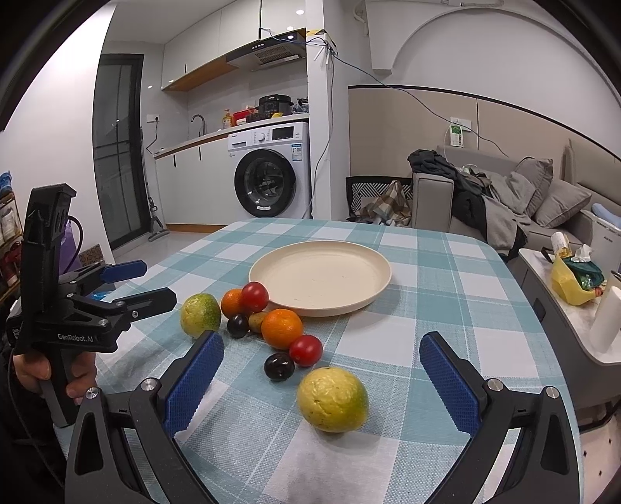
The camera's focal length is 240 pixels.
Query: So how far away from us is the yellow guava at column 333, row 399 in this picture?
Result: about 0.14 m
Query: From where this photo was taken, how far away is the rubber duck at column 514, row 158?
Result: This photo doesn't show any rubber duck.
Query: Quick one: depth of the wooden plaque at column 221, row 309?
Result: I can't see the wooden plaque here.
